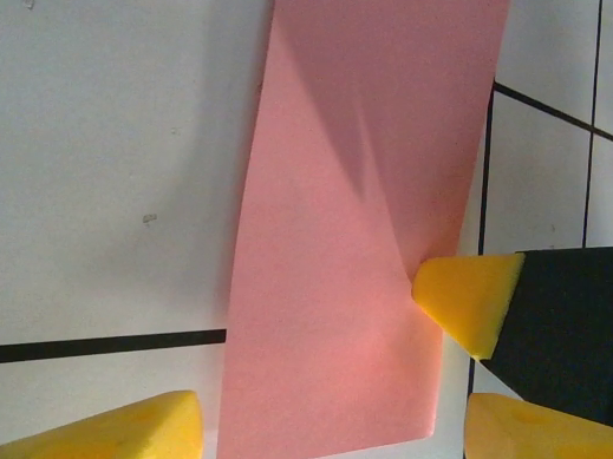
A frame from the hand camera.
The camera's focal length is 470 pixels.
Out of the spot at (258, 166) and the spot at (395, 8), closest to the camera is the spot at (258, 166).
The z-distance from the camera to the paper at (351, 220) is 156 millimetres.
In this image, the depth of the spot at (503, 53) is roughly 205 millimetres.
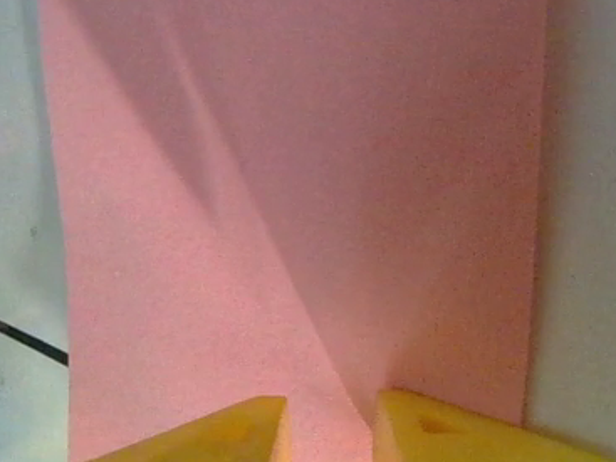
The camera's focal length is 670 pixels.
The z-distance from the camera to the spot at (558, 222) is 71 millimetres.
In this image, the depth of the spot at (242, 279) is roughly 107 millimetres.
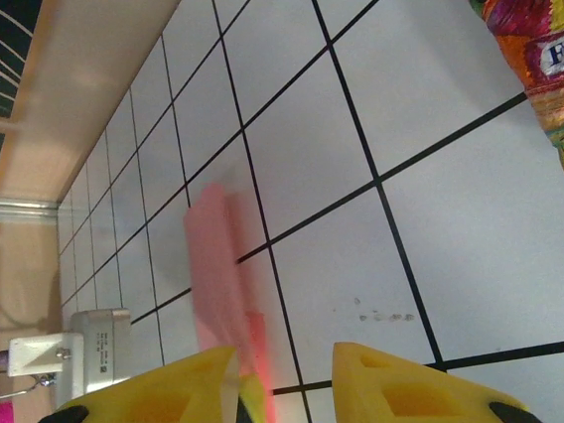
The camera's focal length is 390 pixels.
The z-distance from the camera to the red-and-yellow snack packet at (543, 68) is 143 millimetres.
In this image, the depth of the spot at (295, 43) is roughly 281 millimetres.
